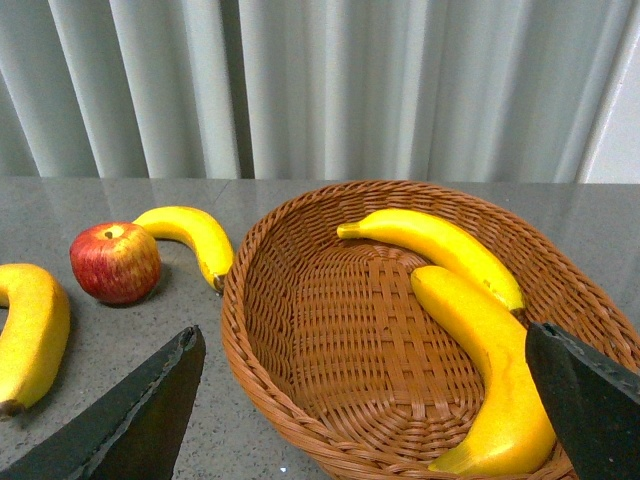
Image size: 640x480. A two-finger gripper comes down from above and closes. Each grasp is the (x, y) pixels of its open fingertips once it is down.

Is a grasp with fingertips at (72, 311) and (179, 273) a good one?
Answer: No

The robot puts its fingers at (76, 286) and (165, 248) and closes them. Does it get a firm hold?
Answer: Yes

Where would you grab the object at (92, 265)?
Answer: [[61, 272], [167, 257]]

